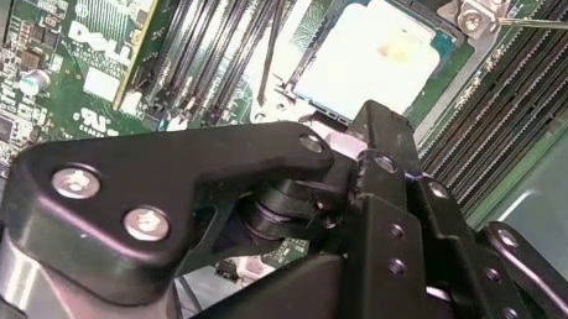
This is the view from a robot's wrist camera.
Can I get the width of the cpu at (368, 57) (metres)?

0.044

